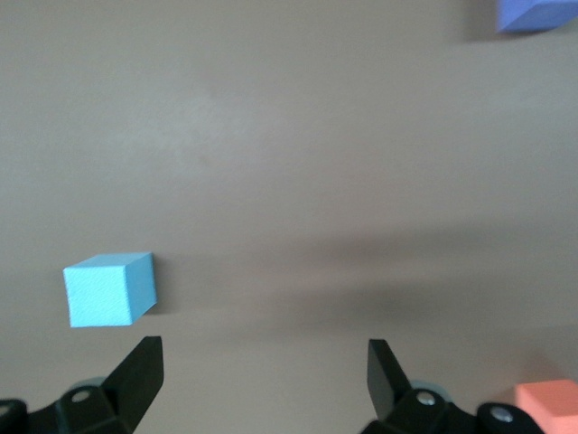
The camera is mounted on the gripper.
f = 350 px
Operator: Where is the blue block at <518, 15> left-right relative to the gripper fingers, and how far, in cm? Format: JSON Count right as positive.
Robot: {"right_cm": 22.7}
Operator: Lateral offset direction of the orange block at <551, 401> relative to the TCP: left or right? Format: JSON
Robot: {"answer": "right"}
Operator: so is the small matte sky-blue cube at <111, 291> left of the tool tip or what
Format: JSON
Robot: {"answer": true}
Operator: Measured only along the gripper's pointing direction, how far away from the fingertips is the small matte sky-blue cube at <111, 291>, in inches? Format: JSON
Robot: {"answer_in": 6.7}
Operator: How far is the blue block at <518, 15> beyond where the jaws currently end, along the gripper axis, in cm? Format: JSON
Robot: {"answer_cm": 18.9}
